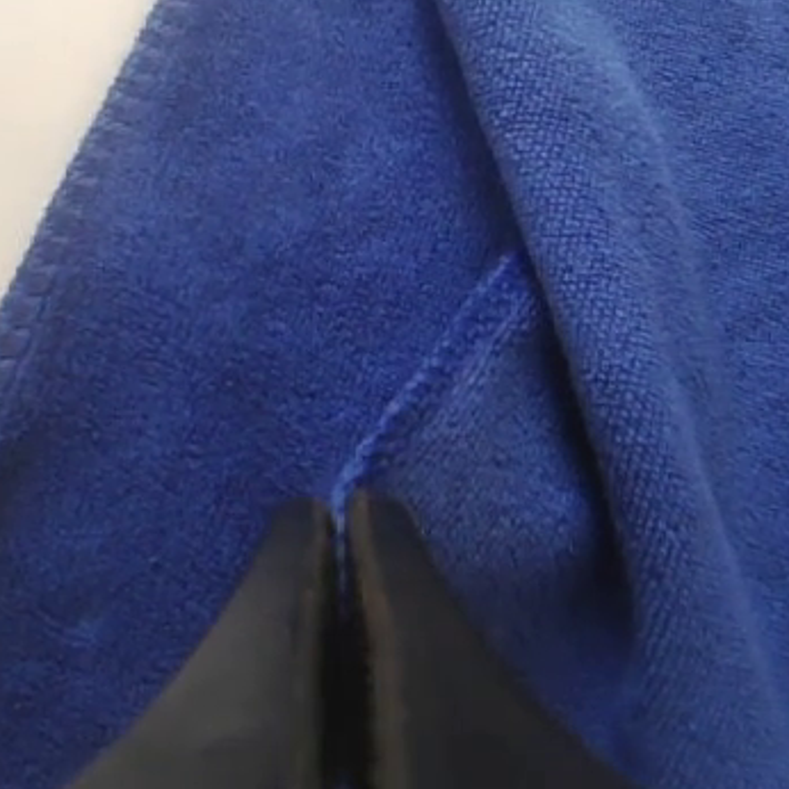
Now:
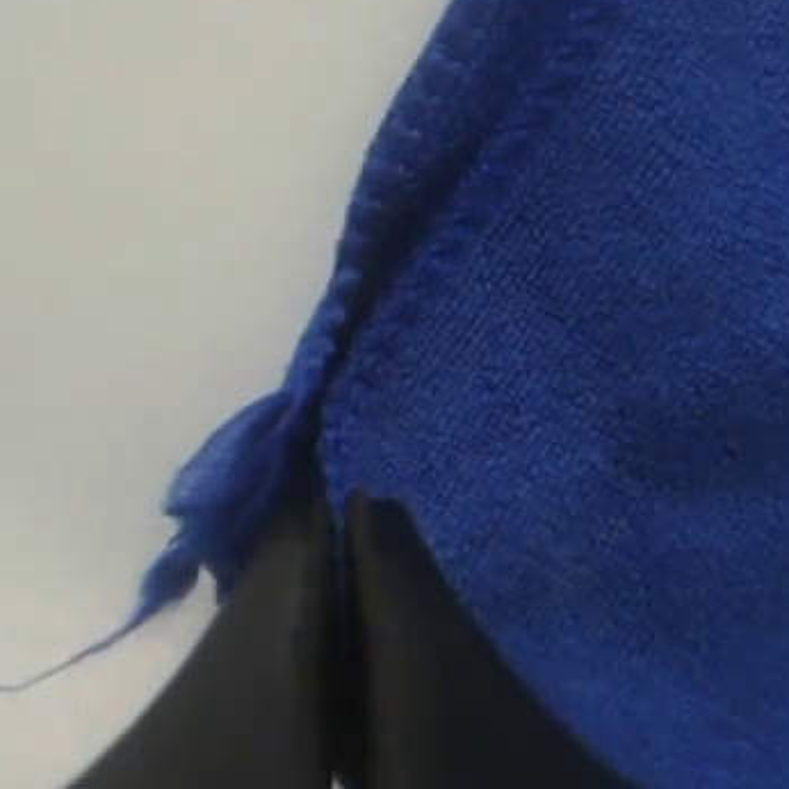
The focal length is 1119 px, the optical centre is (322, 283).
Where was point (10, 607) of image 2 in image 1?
out of view
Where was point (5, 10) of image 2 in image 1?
out of view
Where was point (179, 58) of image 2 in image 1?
out of view
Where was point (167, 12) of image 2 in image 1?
out of view
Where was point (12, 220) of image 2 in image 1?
out of view
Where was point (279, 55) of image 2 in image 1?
out of view
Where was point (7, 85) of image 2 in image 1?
out of view
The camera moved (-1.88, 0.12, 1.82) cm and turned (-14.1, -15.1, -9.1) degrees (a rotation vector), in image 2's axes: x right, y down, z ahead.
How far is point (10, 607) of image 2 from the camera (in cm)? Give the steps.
In image 1: out of view, so can't triangulate
Estimated depth ≈ 15.9 cm
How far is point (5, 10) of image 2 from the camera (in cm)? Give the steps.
In image 1: out of view, so can't triangulate
Estimated depth ≈ 16.4 cm
